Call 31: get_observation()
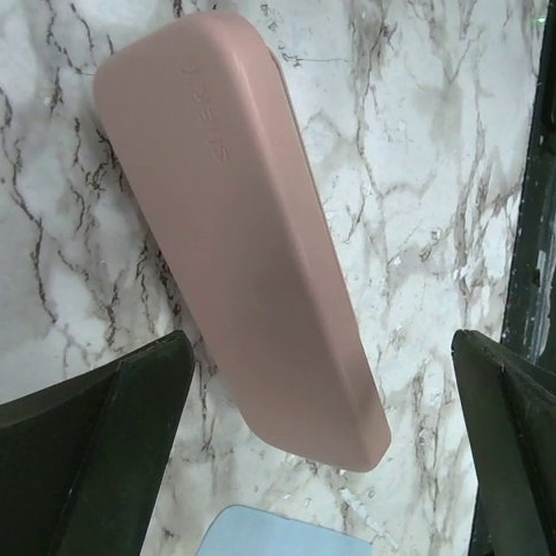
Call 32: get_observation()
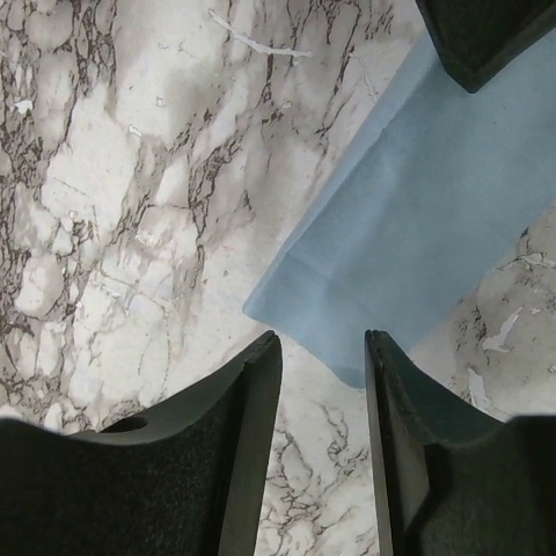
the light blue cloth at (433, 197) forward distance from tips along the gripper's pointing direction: 2 in
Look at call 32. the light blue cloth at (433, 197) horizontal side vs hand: right
